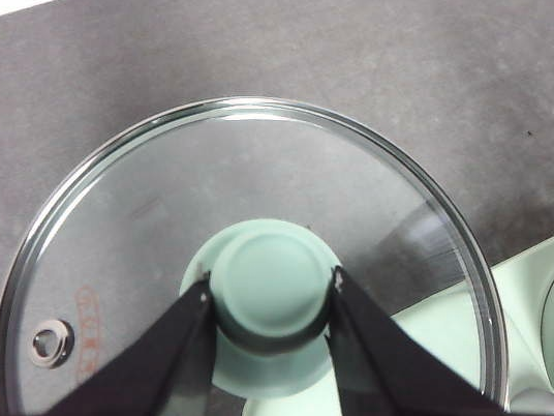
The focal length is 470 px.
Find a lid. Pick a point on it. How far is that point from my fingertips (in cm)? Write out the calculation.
Where the fingertips would meet: at (276, 285), depth ≈ 12.3 cm
Lid: at (110, 248), depth ≈ 15.2 cm
Ahead = object depth - fingertip depth = 15.2 - 12.3 = 2.9 cm
Right of the fingertips ≈ -5.3 cm
Down from the fingertips ≈ -0.5 cm
Distance = √(ahead² + right² + down²) = √(2.9² + (-5.3)² + (-0.5)²) = 6.1 cm
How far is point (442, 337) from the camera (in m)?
0.233
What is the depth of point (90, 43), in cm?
42.3
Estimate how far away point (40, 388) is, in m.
0.134
